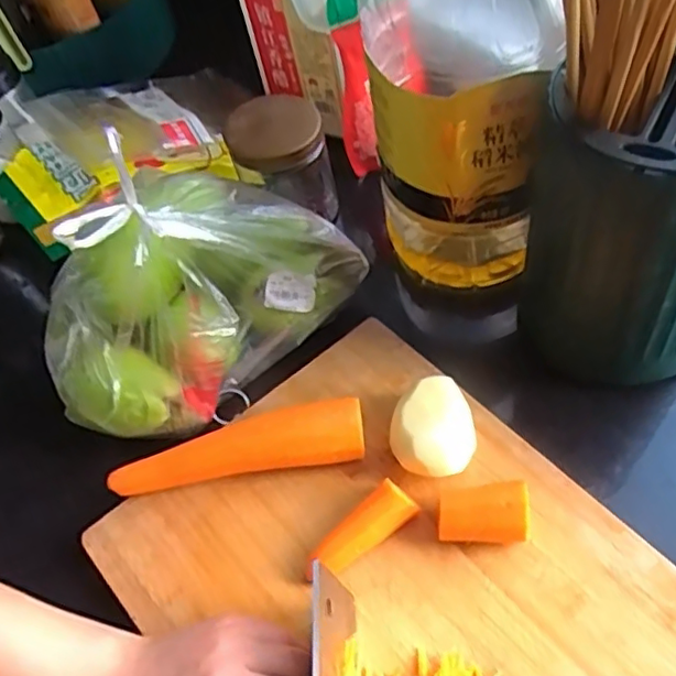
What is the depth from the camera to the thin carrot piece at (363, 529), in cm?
43.1
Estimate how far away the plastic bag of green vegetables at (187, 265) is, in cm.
48.0
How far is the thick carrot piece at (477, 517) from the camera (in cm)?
43.1
